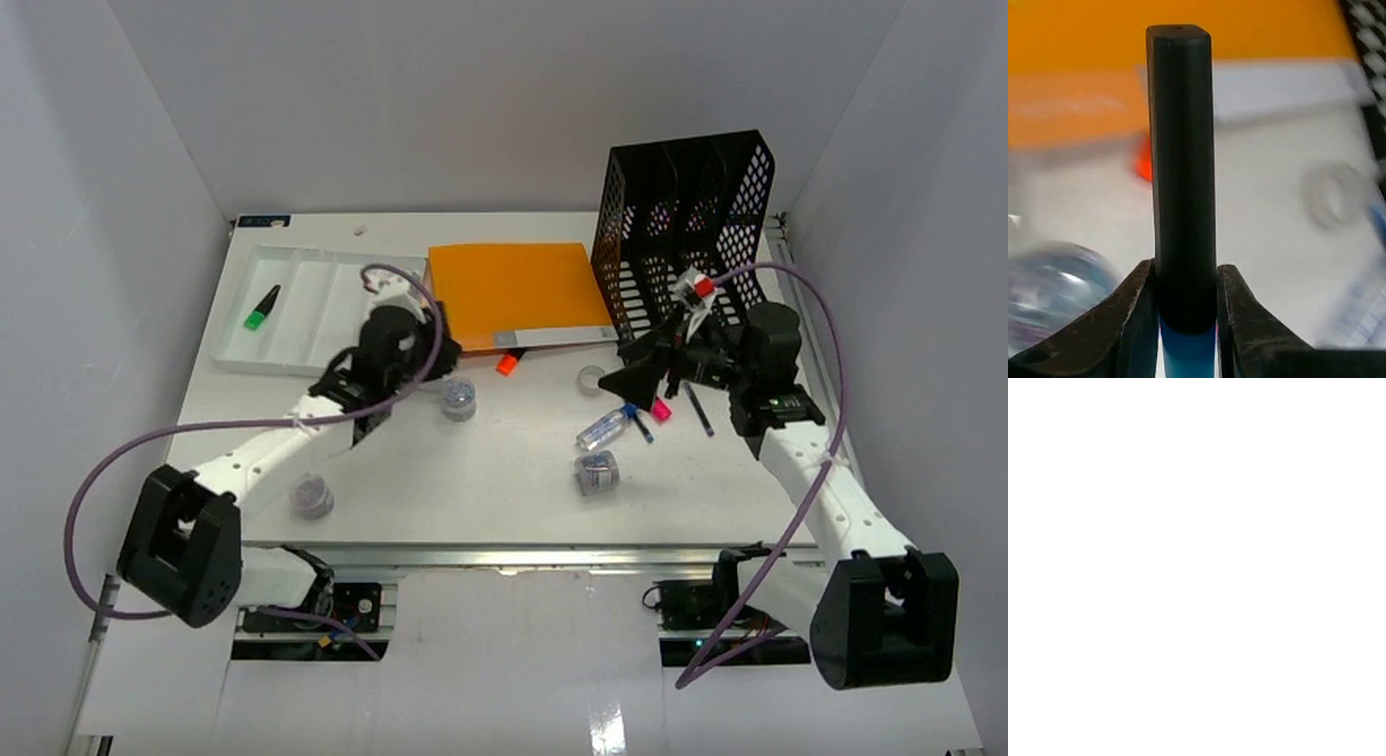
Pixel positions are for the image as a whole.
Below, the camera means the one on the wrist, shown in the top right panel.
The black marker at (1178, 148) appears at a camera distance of 0.107 m.
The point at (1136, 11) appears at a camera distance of 0.270 m.
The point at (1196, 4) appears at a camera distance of 0.296 m.
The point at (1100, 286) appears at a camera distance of 0.274 m.
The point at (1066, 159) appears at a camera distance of 0.282 m.
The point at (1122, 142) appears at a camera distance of 0.301 m.
